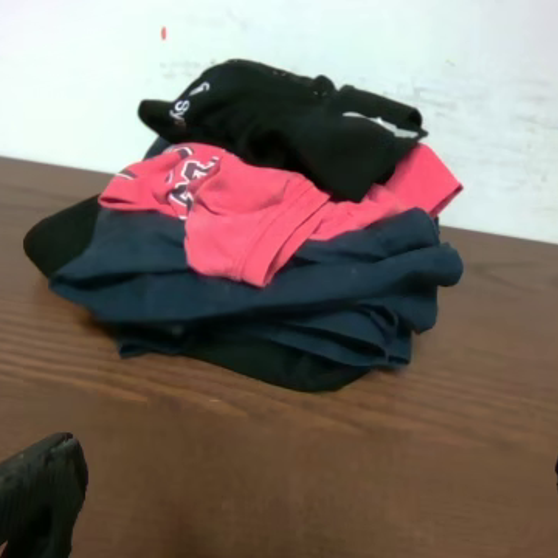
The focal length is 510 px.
In this image, is the dark navy garment at pixel <346, 301> less than 4 inches from the tips of the fingers? Answer yes or no.
Answer: No.
